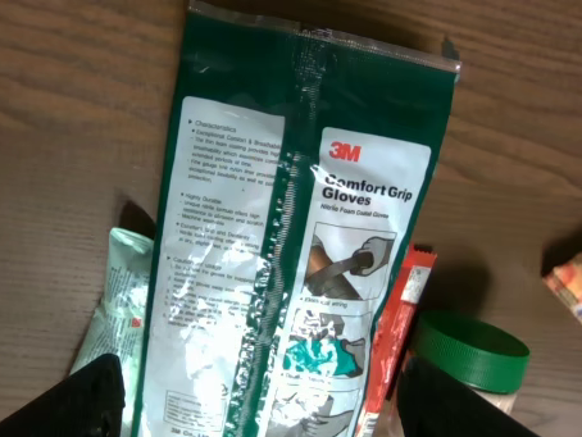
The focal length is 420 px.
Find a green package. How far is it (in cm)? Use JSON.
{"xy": [310, 115], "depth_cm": 20.4}
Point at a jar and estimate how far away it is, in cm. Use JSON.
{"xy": [464, 345], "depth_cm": 23.9}
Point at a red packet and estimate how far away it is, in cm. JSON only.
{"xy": [418, 262], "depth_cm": 27.3}
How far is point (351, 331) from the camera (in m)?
0.229
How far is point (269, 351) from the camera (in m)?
0.228
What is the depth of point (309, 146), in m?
0.204
